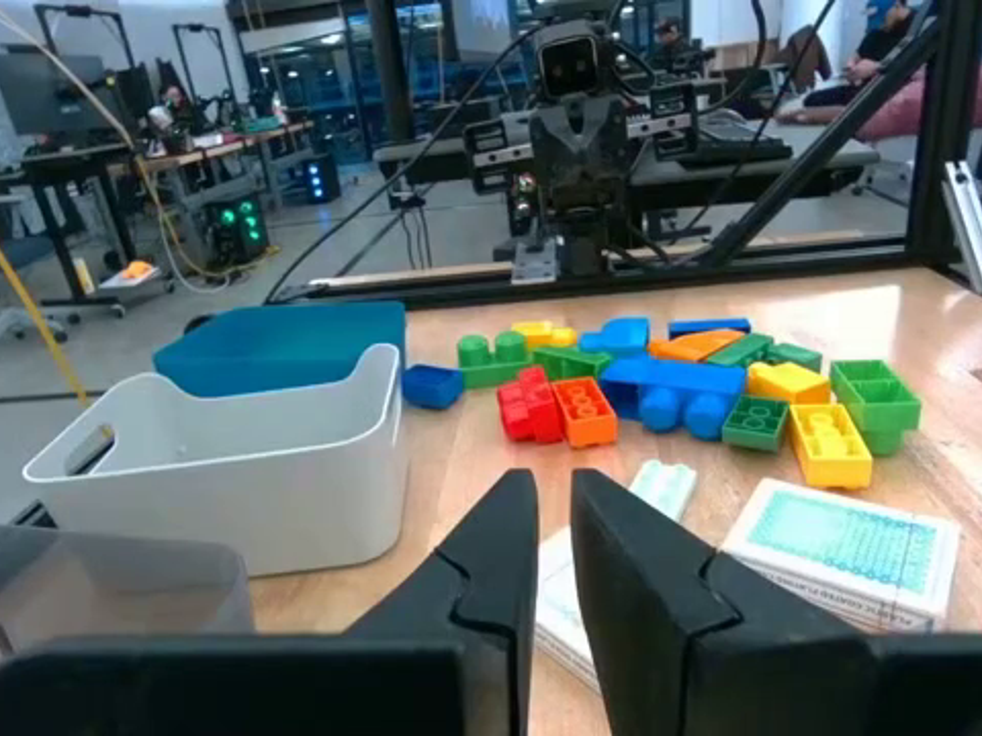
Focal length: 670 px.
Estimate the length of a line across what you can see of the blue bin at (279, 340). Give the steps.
Physical span ≈ 20.6 cm
Opposite edges: (153, 362), (403, 330)
Span in pixels = sqrt((403 - 153)^2 + (362 - 330)^2) = 252 px
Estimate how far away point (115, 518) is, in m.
0.336
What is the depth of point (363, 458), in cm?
34.1
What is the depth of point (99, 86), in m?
3.089
